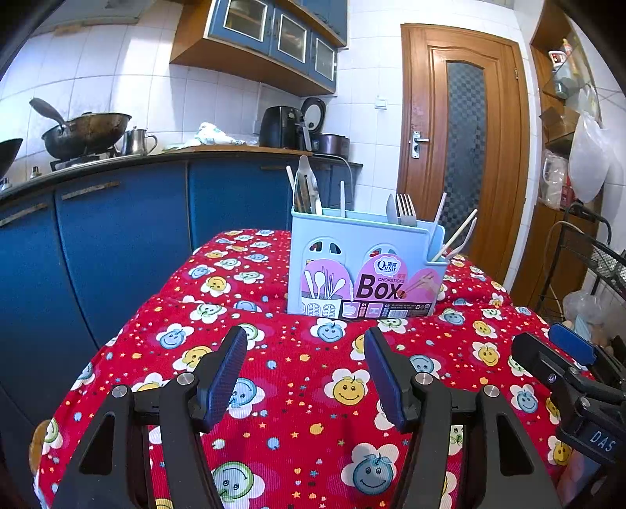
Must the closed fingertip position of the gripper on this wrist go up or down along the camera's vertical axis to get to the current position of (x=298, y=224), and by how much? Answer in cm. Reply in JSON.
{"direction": "up", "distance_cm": 7.7}

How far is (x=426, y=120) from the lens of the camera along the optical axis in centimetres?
115.8

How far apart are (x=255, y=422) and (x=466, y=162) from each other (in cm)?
159.5

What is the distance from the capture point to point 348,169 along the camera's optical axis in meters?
1.408

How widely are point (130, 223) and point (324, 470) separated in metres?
0.621

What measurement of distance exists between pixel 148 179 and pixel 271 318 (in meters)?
0.505

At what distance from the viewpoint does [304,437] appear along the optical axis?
0.132 m

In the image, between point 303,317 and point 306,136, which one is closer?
point 303,317

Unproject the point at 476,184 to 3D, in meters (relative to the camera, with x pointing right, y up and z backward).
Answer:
(1.031, 0.512, -1.148)

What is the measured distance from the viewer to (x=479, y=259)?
127.4 centimetres

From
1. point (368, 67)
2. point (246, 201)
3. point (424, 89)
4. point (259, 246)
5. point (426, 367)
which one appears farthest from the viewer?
point (368, 67)

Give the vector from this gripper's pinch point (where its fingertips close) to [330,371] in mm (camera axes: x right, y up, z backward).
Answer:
(20, -53, -61)

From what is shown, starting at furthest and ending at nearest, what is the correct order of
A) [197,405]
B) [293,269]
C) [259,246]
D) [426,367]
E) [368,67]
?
[368,67] > [259,246] > [293,269] > [426,367] > [197,405]

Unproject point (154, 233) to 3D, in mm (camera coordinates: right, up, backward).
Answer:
(-404, 90, -543)

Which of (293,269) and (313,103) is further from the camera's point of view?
(313,103)

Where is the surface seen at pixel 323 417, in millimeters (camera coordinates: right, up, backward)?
(11, -107, -149)

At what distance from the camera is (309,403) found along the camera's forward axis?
16.0cm

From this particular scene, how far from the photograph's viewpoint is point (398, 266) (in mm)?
244

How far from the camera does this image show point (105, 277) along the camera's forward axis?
1.442ft

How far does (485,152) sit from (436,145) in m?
0.323

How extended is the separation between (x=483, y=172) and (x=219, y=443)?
164.2 centimetres

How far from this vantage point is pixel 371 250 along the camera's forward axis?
0.775ft

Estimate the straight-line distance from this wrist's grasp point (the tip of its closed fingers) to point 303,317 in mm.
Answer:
129

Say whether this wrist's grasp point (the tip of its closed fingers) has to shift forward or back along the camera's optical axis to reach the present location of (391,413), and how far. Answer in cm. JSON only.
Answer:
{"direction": "back", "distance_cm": 6.0}

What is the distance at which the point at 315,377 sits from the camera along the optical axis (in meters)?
0.185

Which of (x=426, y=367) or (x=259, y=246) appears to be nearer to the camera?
(x=426, y=367)

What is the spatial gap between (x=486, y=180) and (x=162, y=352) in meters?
1.645
